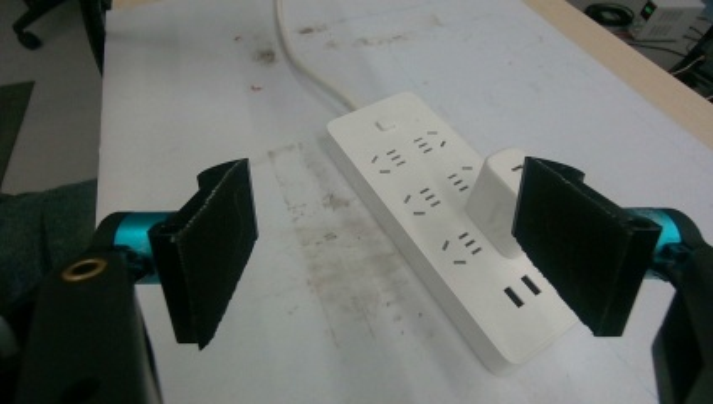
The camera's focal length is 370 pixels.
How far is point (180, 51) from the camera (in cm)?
40.5
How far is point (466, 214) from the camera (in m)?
0.244
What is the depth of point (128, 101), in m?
0.356
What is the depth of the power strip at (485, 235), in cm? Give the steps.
True size ≈ 20.9 cm
Edge pixels: (386, 100), (559, 335)
Size in the image = √((559 − 386)² + (335 − 100)²) = 292 px
Depth = focal length × true size / size in the image = 370 × 20.9 / 292 = 26.5 cm
